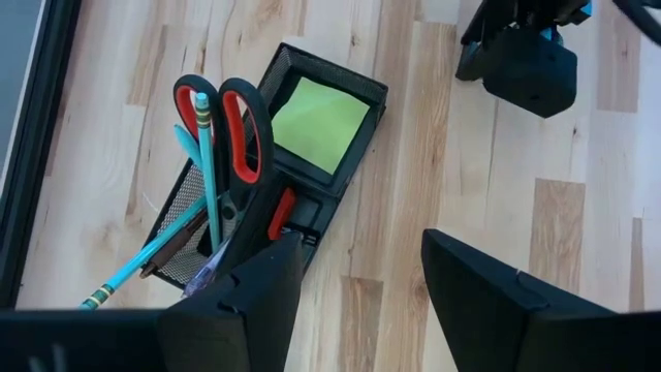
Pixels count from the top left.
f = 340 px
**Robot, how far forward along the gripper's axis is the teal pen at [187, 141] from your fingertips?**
11.7 centimeters

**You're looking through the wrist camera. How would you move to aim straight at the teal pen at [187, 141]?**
10.5 centimeters to the left, then 1.1 centimeters up

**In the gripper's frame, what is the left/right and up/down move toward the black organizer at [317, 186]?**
2.4 centimeters to the left, then 4.5 centimeters down

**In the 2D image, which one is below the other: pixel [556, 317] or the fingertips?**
pixel [556, 317]

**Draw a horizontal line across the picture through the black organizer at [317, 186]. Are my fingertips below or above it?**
below

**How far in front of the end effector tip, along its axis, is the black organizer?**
18.7 centimeters

